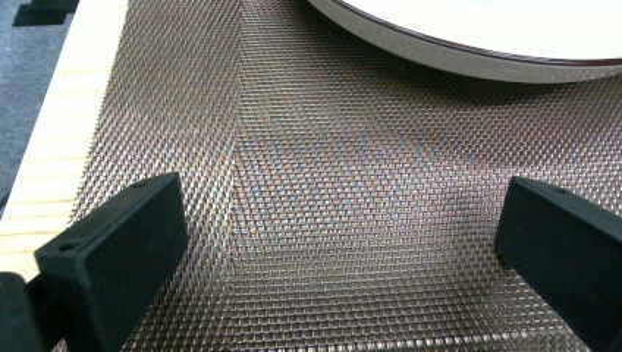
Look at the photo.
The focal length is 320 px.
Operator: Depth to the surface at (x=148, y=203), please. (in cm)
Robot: Close to 7.0 centimeters.
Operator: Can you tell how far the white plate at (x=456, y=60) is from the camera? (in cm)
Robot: The camera is 8.9 centimeters from the white plate at (x=456, y=60).
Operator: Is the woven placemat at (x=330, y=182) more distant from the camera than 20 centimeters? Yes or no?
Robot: No
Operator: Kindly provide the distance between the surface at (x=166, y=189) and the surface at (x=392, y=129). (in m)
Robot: Approximately 0.079 meters.
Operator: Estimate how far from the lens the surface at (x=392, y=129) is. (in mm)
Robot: Around 117 millimeters.
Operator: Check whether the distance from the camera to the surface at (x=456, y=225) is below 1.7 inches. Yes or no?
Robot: No
